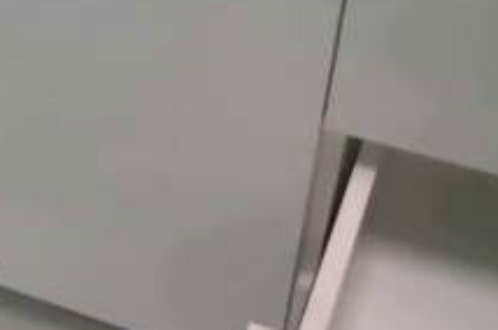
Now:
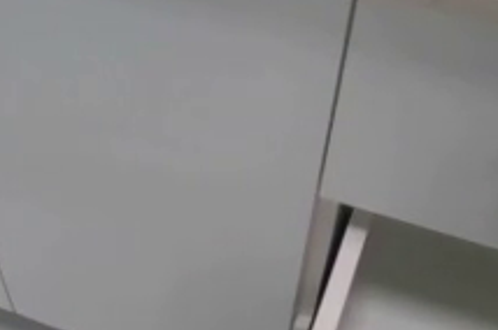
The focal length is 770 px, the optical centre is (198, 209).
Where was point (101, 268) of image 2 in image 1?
[88, 227]
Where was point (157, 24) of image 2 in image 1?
out of view
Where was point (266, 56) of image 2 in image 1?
out of view
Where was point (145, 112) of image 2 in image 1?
[131, 38]
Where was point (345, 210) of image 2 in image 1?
[353, 144]
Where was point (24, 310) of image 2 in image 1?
[8, 281]
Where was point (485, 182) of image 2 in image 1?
out of view
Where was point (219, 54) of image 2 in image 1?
out of view
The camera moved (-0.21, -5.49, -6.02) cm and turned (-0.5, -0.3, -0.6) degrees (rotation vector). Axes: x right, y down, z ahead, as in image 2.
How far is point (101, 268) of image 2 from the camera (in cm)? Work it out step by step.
In image 1: (88, 227)
Lens distortion: small
Corrected for the turn = (88, 227) rotated by (0.5, 0.3, 0.6) degrees = (92, 219)
Parallax in y = 219 − 268 = -49 px
Pixels from centre = 219 − 209 = 10 px
Depth = (focal length × move down − pixels from centre × move ahead) / parallax = (770 × (-5.49) − 10 × (-6.02)) / (-49) = (-4227.3 − (-60.2)) / (-49) = -4167.1 / (-49) = 85.0 cm
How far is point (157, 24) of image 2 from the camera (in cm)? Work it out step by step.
In image 1: out of view, so can't triangulate
Estimated depth ≈ 56.3 cm
